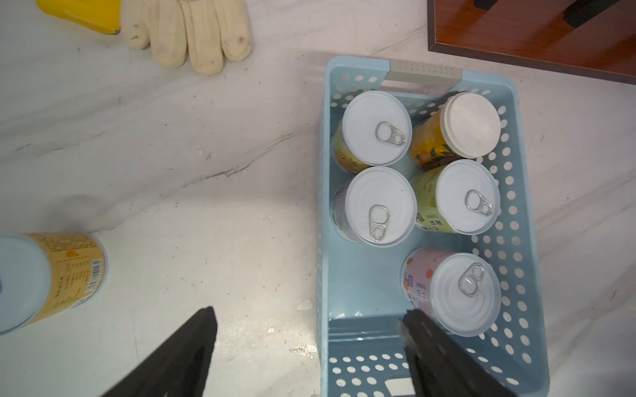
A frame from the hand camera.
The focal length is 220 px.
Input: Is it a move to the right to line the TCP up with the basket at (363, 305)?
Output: yes
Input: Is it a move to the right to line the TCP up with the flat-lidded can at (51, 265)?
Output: no
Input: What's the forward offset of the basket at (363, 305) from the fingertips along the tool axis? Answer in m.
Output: ~0.121 metres
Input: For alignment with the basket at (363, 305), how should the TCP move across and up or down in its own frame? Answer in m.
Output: right by 0.060 metres; down by 0.142 metres
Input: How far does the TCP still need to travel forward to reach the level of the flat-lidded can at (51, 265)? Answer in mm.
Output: ~74 millimetres
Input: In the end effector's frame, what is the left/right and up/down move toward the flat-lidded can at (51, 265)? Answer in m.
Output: left by 0.210 metres; down by 0.040 metres
